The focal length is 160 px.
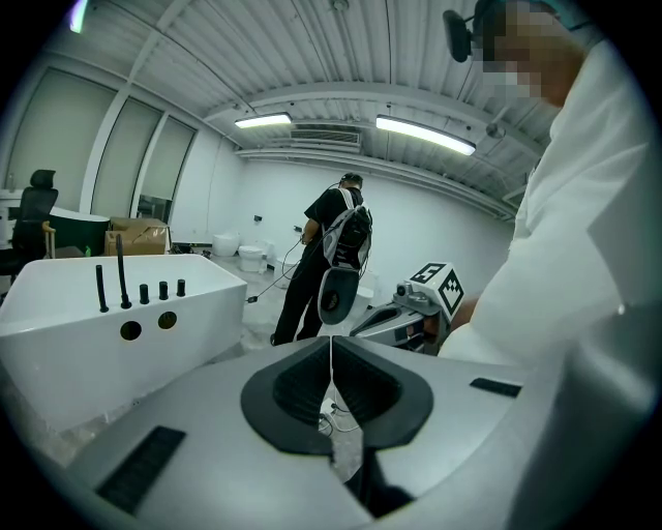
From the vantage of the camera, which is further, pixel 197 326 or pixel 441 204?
pixel 441 204

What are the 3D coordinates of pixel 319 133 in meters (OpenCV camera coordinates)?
(-0.182, -2.155, 2.145)

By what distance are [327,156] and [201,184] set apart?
2831 mm

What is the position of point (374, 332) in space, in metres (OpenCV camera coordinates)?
(0.060, 0.093, 0.194)

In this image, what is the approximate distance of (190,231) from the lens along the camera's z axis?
9.151 feet

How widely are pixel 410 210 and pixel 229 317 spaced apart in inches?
117.60

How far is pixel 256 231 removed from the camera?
11.557ft

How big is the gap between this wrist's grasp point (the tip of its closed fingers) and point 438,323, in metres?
0.176

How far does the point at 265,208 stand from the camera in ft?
11.191

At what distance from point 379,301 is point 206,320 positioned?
2624 millimetres

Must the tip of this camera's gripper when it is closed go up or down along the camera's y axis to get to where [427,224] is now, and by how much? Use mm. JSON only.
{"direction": "up", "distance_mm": 748}

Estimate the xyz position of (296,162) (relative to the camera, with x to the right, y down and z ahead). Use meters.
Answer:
(-0.743, -2.231, 3.057)

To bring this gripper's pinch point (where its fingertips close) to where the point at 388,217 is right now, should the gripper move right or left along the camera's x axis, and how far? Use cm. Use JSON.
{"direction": "right", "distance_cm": 104.5}

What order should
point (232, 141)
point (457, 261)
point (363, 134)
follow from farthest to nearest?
point (232, 141) > point (457, 261) > point (363, 134)

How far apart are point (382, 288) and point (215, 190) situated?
430.3 centimetres

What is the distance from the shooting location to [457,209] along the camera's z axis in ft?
7.513

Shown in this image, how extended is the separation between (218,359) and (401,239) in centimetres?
294.9

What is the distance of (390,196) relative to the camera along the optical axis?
8.623ft

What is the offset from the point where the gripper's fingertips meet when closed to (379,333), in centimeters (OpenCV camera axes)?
(5.7, 4.1, 8.2)

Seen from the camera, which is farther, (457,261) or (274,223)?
(274,223)

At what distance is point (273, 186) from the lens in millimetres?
3322

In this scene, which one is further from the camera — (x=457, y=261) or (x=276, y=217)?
(x=276, y=217)

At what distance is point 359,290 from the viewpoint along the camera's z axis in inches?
97.08

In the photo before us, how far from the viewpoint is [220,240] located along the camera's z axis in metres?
3.057

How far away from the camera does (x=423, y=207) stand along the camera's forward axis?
2474 millimetres

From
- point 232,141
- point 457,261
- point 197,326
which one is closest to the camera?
point 197,326

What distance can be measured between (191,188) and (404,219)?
4385 millimetres
